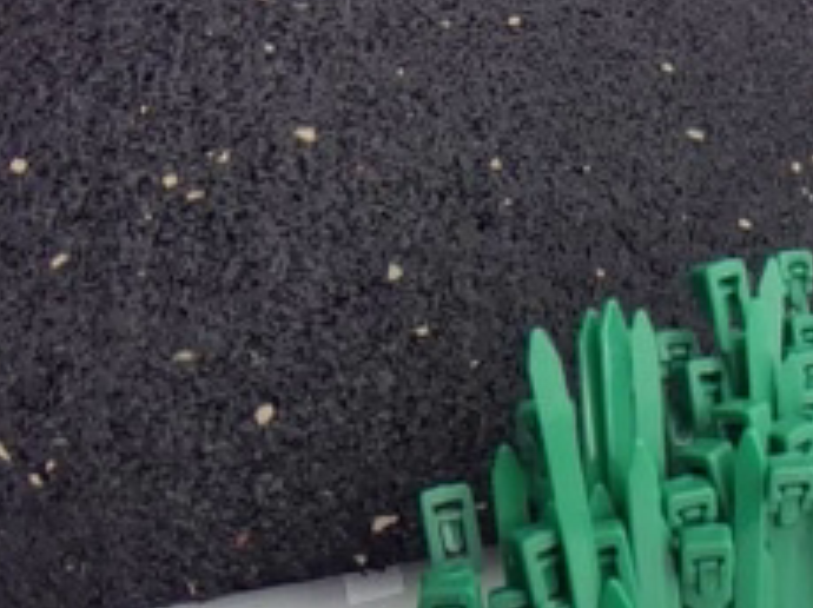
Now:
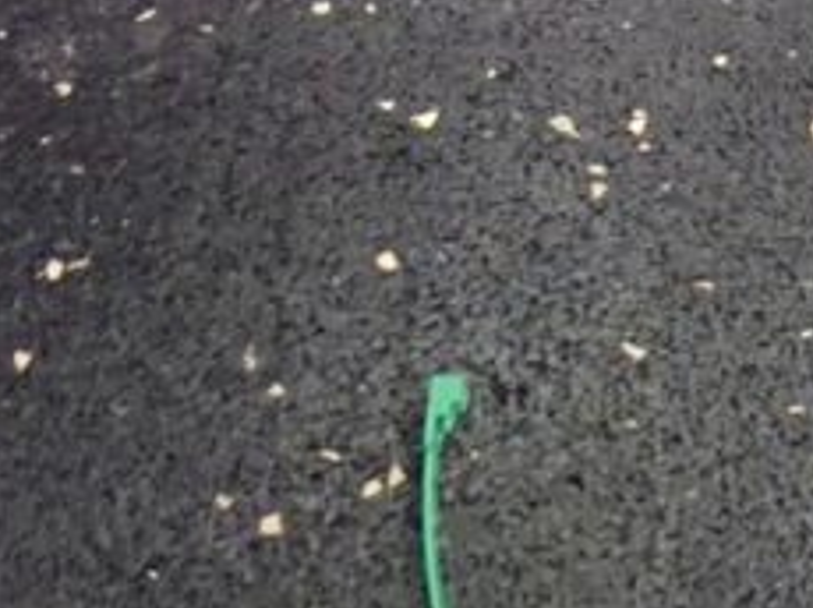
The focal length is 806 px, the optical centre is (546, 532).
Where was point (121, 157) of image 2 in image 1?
out of view
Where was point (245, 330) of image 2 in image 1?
out of view
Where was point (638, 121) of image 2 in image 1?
out of view
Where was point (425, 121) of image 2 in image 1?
out of view
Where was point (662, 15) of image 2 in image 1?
out of view
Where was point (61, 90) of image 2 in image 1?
out of view
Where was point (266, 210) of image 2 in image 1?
out of view
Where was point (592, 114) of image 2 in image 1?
out of view
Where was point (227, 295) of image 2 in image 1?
out of view
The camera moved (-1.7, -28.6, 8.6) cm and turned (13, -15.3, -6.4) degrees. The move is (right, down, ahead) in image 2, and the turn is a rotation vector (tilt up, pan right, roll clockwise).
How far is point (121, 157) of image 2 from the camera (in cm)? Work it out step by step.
Same point in image 1: out of view, so can't triangulate
Estimated depth: about 15.4 cm
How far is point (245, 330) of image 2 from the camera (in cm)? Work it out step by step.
Same point in image 1: out of view, so can't triangulate
Estimated depth: about 15.2 cm
